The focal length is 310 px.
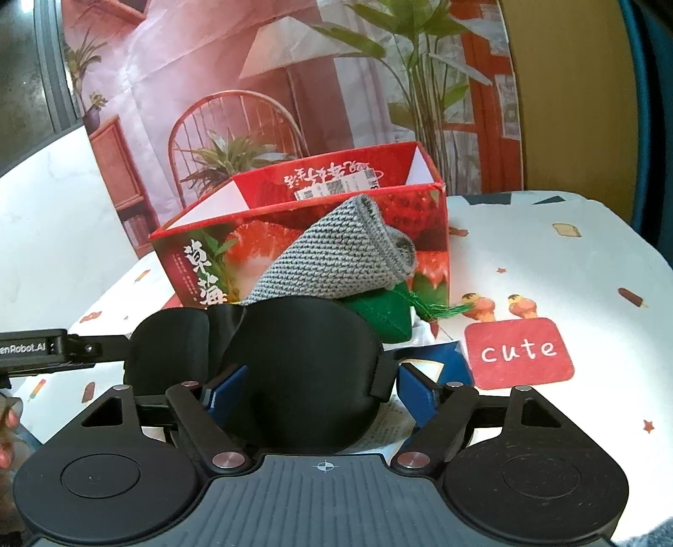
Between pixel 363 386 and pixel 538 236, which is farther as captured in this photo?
pixel 538 236

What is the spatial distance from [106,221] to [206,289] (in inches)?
42.67

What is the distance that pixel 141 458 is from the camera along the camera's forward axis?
5.2cm

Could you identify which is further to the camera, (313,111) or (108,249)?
(108,249)

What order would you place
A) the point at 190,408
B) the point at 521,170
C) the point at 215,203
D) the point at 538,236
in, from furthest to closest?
the point at 521,170 > the point at 215,203 > the point at 538,236 > the point at 190,408

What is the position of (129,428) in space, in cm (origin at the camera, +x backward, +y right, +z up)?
(-6.1, -4.7, -3.2)

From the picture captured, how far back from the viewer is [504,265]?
33.1 centimetres

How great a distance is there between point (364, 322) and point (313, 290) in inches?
2.02

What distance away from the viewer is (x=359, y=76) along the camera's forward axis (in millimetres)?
558

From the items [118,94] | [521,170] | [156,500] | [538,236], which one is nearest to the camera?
[156,500]

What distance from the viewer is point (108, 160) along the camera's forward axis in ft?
2.657

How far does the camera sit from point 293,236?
0.276 metres

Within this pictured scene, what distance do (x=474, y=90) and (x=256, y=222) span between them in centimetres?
57.7

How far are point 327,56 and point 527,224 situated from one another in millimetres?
527

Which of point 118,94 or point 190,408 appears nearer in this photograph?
point 190,408

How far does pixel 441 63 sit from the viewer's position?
491mm

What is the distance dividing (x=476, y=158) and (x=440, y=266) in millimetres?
495

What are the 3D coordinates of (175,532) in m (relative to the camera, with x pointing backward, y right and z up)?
(-0.035, -0.023, -0.038)

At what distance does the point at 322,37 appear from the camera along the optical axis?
513 mm

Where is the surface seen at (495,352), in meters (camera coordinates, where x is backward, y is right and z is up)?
(-0.238, 0.146, -0.049)

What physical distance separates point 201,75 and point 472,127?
2.158 feet

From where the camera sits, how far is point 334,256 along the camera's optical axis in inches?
7.19

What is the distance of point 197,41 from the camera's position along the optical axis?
0.546 metres
